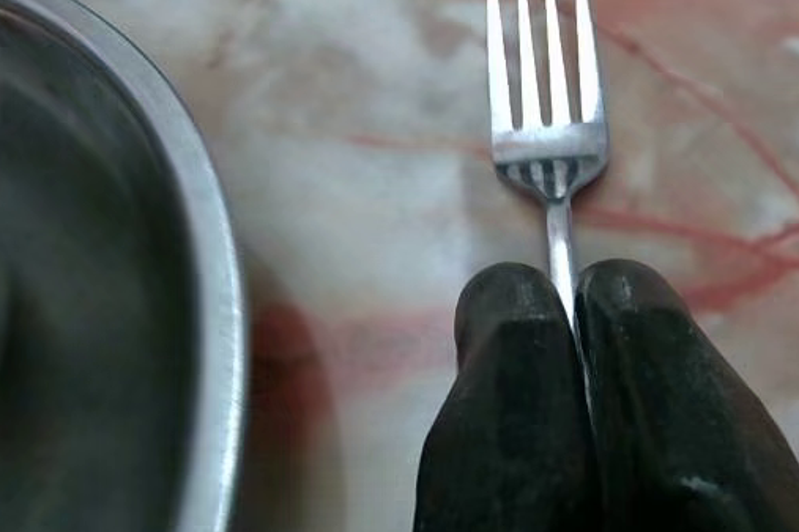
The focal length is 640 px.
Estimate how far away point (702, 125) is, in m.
0.128
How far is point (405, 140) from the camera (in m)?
0.128
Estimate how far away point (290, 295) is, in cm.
11.0
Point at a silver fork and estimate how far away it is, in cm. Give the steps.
Position in the image: (553, 158)
Edges: (491, 144), (606, 138)
Size in pixels = √((606 - 491)² + (144 - 138)²) = 115 px
Actual size ≈ 2.1 cm
Distance = focal length × actual size / size in pixels = 640 × 2.1 / 115 = 11.7 cm
